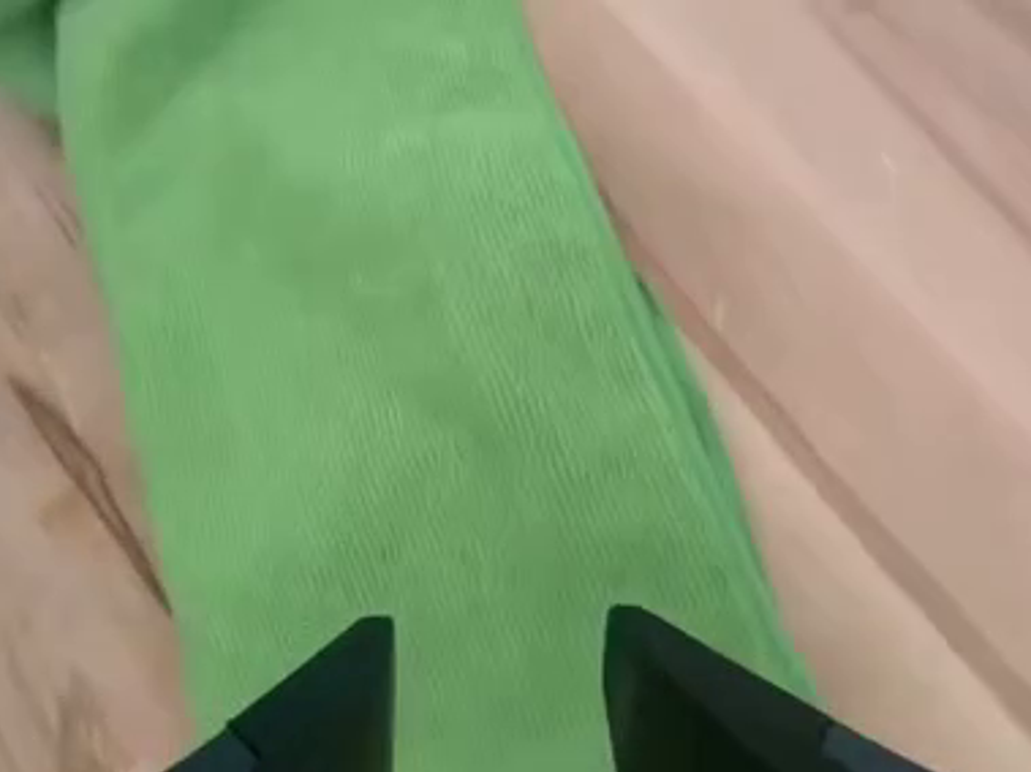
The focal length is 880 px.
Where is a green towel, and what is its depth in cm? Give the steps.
Location: (433, 460)
Edges: (157, 521), (670, 332)
Size in pixels = sqrt((670 - 157)^2 + (521 - 332)^2) = 547 px
True size: about 14.4 cm
Distance = focal length * true size / size in pixels = 880 * 14.4 / 547 = 23.2 cm
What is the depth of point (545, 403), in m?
0.216
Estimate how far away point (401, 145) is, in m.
0.244
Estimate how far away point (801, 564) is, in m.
0.201
